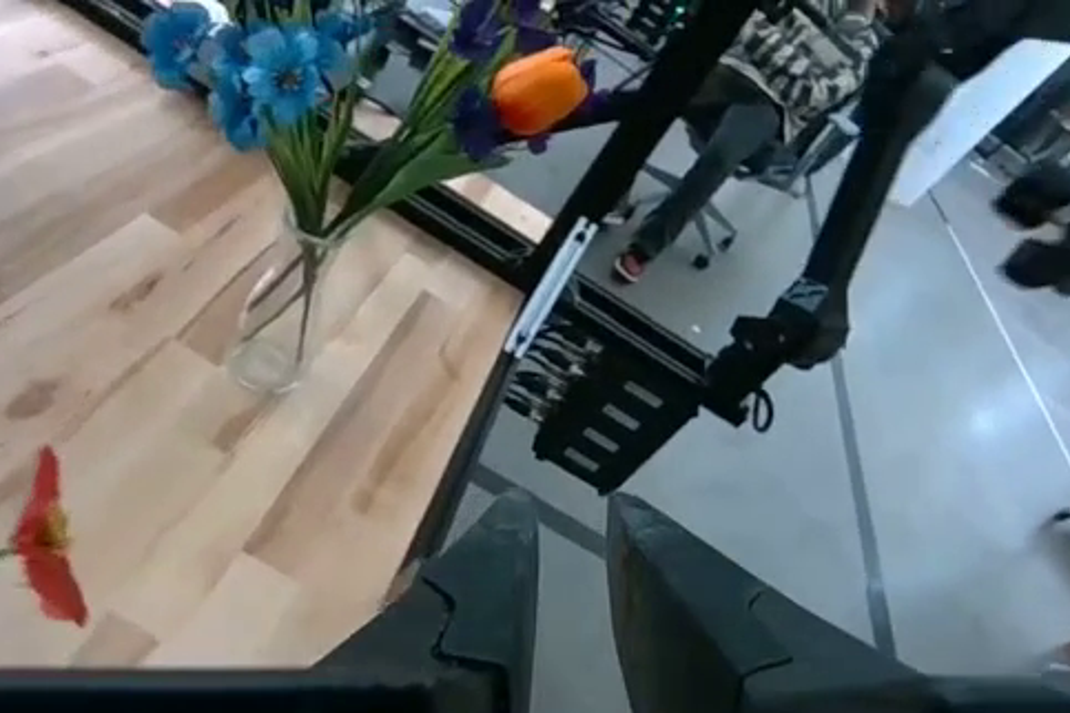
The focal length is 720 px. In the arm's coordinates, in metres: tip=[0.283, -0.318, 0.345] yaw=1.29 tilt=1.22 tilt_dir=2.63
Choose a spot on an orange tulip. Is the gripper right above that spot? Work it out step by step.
Orange tulip: pixel (537, 87)
Where the gripper would land: below the image
Error right in the image: about 0.022 m
Error up in the image: about 0.293 m
Image right, in the arm's axes = (cos(yaw), sin(yaw)) = (cos(1.29), sin(1.29)) = (0.277, 0.961)
Image up, in the arm's axes = (-sin(yaw), cos(yaw)) = (-0.961, 0.277)
Move = error right * image right + error up * image up = 0.022 * (0.277, 0.961) + 0.293 * (-0.961, 0.277) = (-0.275, 0.102) m
Target = tip + move = (0.283, -0.318) + (-0.275, 0.102) = (0.008, -0.216) m
Distance to move = sqrt((-0.275)^2 + 0.102^2) = 0.293 m
Lined up (within 0.02 m)? 0.293 >= 0.02, so no
